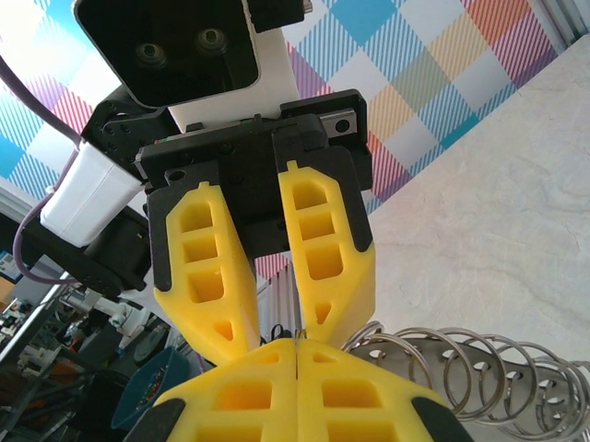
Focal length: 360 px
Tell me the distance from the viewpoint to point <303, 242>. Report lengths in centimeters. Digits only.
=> 11.5
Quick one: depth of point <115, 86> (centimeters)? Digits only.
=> 68.2
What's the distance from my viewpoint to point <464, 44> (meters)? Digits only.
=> 0.675
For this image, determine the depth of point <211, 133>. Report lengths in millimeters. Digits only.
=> 146
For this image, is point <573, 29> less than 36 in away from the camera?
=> yep
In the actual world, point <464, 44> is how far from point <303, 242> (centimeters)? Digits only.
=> 73.0
